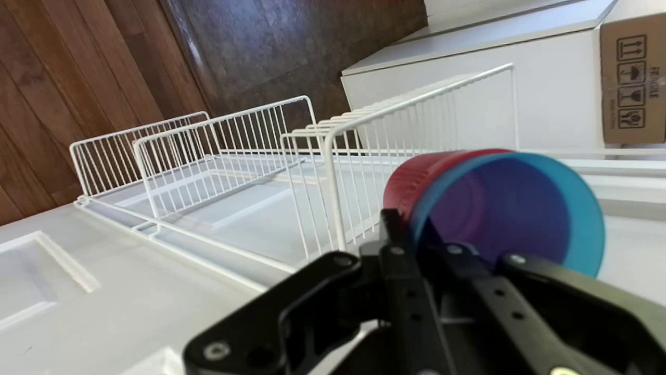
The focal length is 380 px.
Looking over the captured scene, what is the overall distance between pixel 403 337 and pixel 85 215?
2.592 feet

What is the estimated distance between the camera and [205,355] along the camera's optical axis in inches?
3.23

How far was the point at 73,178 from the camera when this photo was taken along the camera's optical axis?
2.797 feet

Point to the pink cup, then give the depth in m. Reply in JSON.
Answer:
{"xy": [408, 179], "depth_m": 0.178}

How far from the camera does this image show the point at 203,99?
3.401ft

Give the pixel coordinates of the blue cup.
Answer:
(580, 208)

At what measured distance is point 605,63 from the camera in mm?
827

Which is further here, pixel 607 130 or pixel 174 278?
pixel 607 130

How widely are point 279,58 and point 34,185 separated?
2.371 ft

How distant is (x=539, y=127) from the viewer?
987 mm

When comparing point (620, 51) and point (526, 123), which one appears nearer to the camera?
point (620, 51)

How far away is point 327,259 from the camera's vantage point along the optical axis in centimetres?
11.9

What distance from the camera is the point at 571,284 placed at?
0.106 metres

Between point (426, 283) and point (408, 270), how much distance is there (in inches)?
0.44

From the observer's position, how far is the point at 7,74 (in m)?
0.763

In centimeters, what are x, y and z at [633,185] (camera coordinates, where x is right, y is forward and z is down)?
(26.9, 34.5, -0.5)

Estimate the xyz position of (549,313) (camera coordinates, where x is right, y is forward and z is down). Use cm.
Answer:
(6.1, 10.9, 3.5)

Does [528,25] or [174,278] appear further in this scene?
[528,25]

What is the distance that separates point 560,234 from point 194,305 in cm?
28.0
